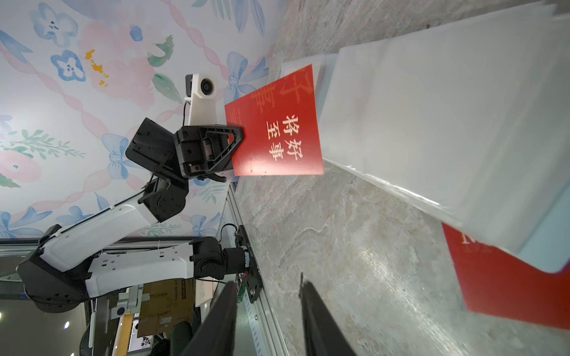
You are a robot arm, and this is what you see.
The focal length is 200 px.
How far is the spot at (351,142) located from the spot at (196,85)?
[a] 5.4 centimeters [b] 22.9 centimeters [c] 11.2 centimeters [d] 47.1 centimeters
Answer:
[b] 22.9 centimeters
I want to know how far the spot at (196,85) is from the camera.
[a] 29.0 centimeters [b] 17.0 centimeters
Answer:
[a] 29.0 centimeters
i need the depth for the spot at (421,229)
[a] 19.5 centimeters [b] 12.2 centimeters
Answer:
[a] 19.5 centimeters
Is the spot at (112,287) nearer to the camera than the spot at (212,192), or the other way round?
[a] the spot at (212,192) [b] the spot at (112,287)
Answer:
[b] the spot at (112,287)
Distance from the spot at (83,217) to the spot at (112,287)?
[a] 120.4 centimeters [b] 67.7 centimeters [c] 214.4 centimeters [d] 38.0 centimeters
Answer:
[d] 38.0 centimeters
Report the point-to-point distance between the spot at (212,192) and the spot at (421,229).
[a] 131.9 centimeters [b] 70.1 centimeters
Answer:
[b] 70.1 centimeters
From this vantage point, how far off is the spot at (83,217)?
[a] 103.9 centimeters [b] 39.9 centimeters [c] 24.7 centimeters [d] 64.4 centimeters
Answer:
[d] 64.4 centimeters
At what distance from the camera does the spot at (148,90) appear?
[a] 79.6 centimeters [b] 37.2 centimeters [c] 54.4 centimeters
Answer:
[c] 54.4 centimeters
